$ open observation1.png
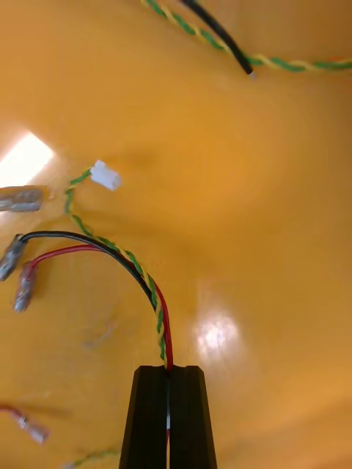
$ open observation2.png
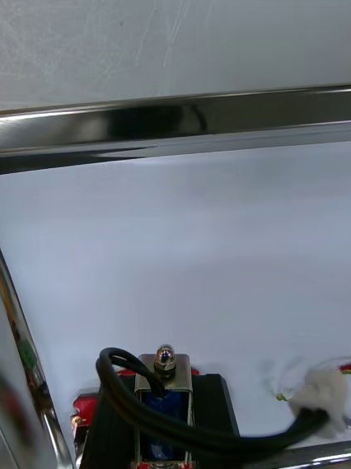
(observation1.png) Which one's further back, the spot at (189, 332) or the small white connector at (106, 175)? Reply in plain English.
Between the spot at (189, 332) and the small white connector at (106, 175), the greater distance from the camera belongs to the spot at (189, 332).
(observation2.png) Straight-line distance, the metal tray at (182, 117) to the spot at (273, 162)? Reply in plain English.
The metal tray at (182, 117) and the spot at (273, 162) are 5.6cm apart.
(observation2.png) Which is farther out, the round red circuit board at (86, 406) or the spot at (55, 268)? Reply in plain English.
Measured from the camera, the farther of the round red circuit board at (86, 406) and the spot at (55, 268) is the round red circuit board at (86, 406).
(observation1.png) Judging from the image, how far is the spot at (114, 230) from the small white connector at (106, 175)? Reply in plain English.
Measured point to point, the spot at (114, 230) and the small white connector at (106, 175) are 2.0cm apart.
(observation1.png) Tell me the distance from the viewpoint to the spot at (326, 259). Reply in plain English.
The z-distance from the camera to the spot at (326, 259) is 10.1cm.
